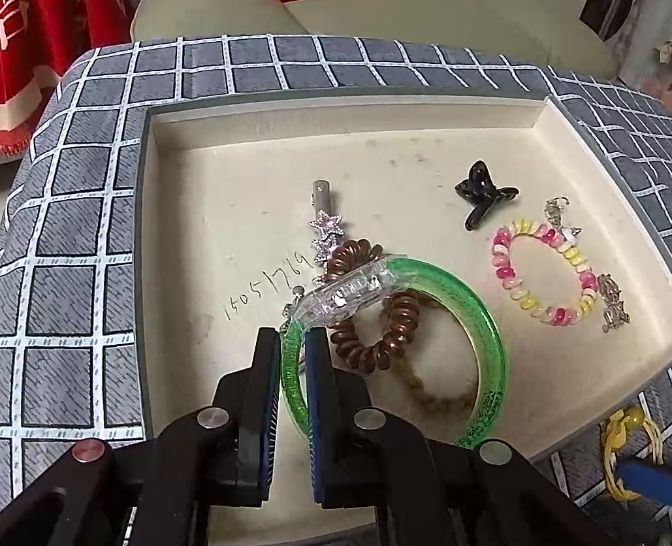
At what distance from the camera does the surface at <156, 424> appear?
about 4.7 in
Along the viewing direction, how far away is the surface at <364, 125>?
about 9.6 in
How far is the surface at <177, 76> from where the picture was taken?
about 10.4 in
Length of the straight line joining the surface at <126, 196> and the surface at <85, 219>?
about 1.1 in
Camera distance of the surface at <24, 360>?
about 5.5 in
